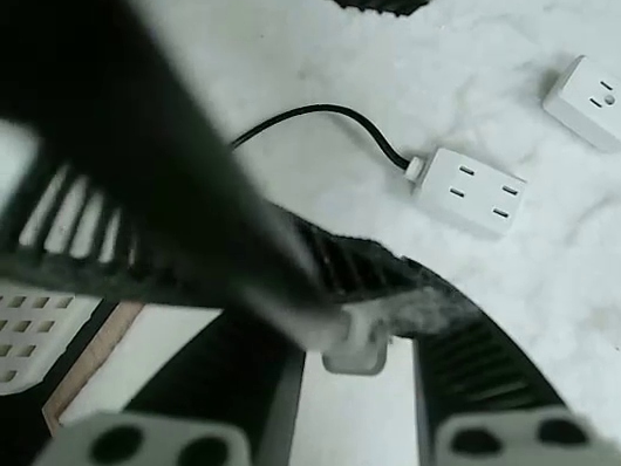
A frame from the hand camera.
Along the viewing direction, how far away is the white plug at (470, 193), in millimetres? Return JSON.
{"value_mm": 256}

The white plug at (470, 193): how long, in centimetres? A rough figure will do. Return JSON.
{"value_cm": 5}

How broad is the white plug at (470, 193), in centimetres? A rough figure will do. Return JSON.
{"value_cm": 3}

